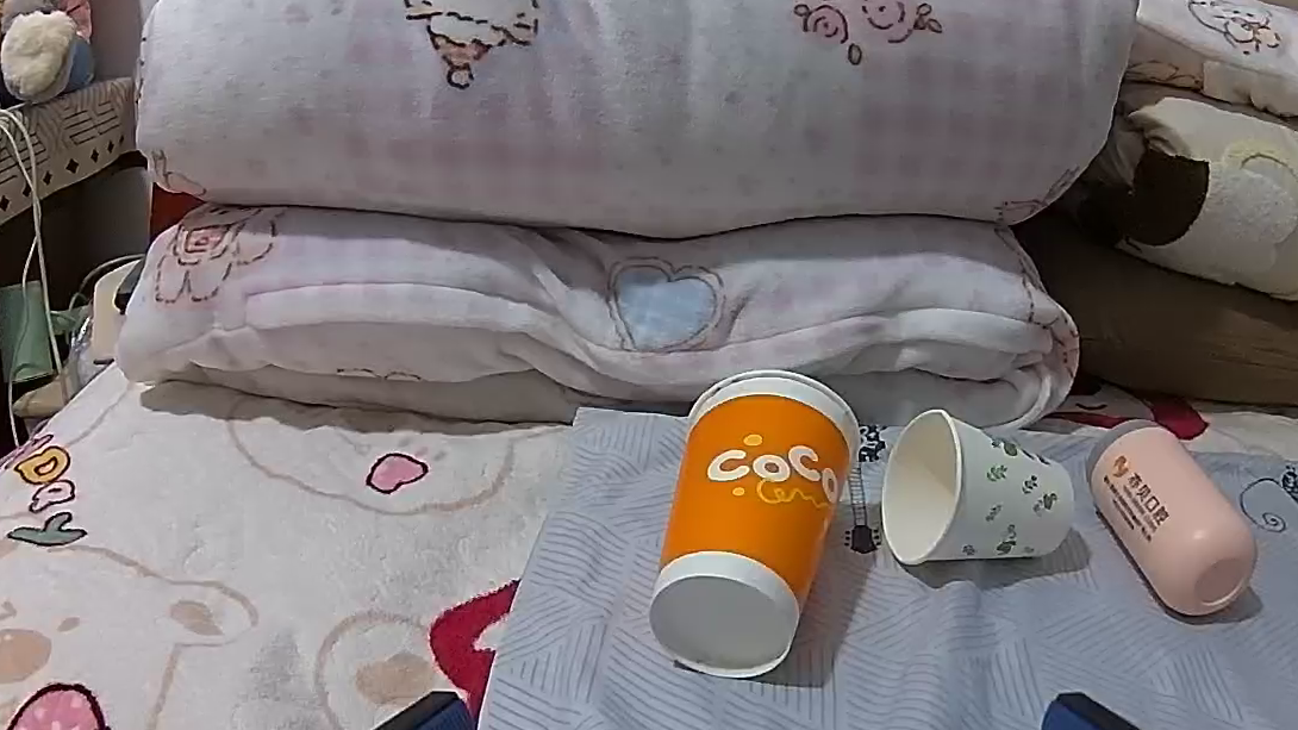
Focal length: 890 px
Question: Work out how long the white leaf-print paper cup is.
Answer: 9.6 cm

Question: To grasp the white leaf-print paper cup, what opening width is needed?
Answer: 6.2 cm

